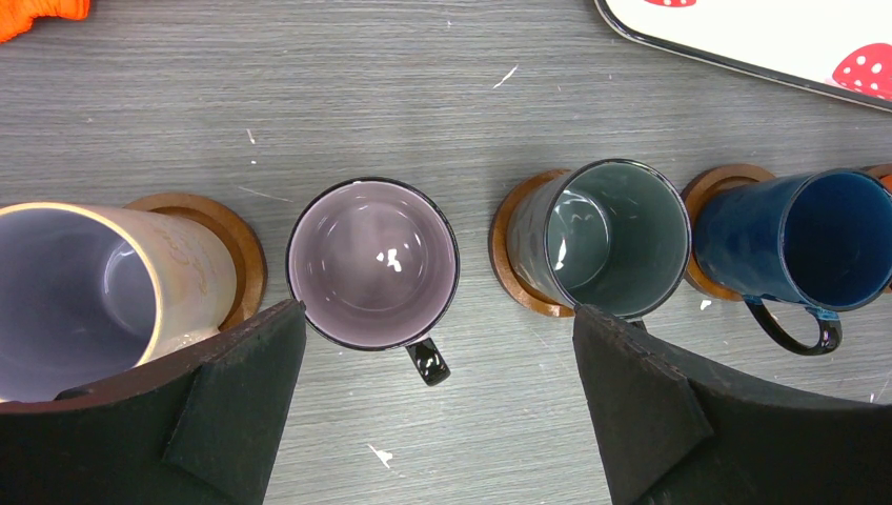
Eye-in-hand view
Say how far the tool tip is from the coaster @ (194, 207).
About 0.221 m.
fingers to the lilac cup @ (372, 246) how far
About 0.172 m straight-line.
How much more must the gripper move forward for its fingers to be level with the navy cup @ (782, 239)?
0.100 m more.
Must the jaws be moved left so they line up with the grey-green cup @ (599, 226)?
no
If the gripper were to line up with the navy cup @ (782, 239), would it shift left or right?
It's right for the navy cup @ (782, 239).
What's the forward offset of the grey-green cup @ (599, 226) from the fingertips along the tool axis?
Close to 0.150 m.
